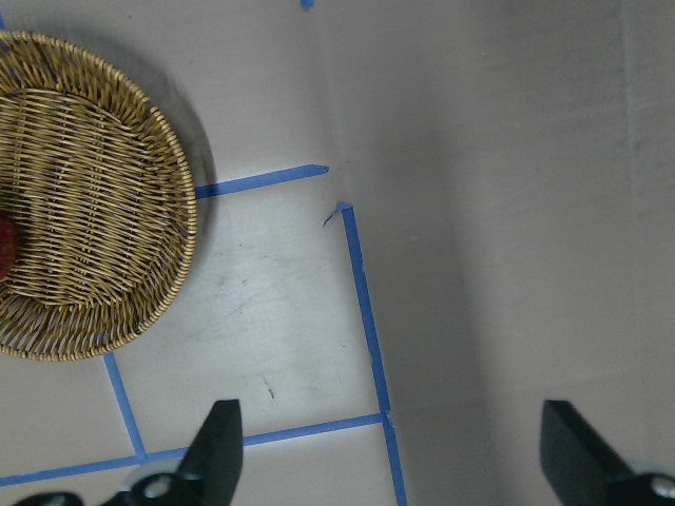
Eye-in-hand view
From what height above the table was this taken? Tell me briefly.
The lens's height over the table is 0.402m.
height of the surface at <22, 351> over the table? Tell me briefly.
The surface at <22, 351> is 0.033m above the table.
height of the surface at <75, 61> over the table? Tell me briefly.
Measured up from the table, the surface at <75, 61> is at 0.020m.
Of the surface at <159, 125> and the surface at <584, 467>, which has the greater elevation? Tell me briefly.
The one that's higher is the surface at <584, 467>.
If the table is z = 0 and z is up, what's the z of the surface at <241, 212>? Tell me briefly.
Relative to the table, the height of the surface at <241, 212> is 0.000m.
